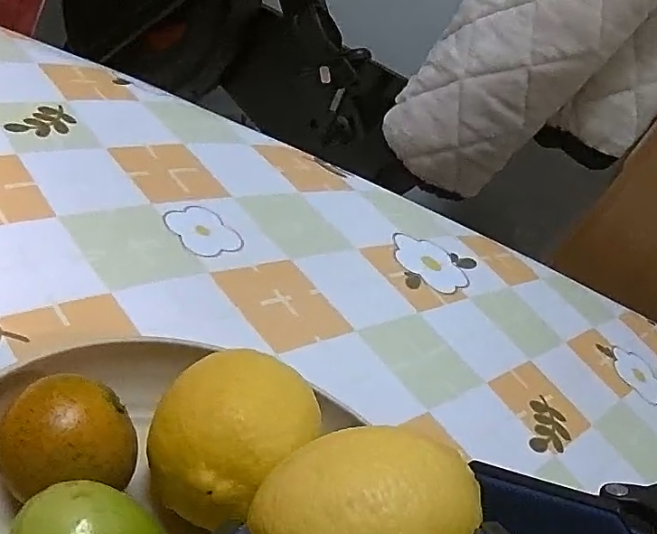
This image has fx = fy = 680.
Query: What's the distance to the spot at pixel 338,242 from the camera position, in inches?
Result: 15.8in.
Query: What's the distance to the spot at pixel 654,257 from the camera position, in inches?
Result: 26.3in.
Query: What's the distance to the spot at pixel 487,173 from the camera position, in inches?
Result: 34.1in.
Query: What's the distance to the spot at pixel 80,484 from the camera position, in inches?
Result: 6.1in.
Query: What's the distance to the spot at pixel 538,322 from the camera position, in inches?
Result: 17.5in.
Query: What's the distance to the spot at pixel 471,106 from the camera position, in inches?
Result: 31.5in.
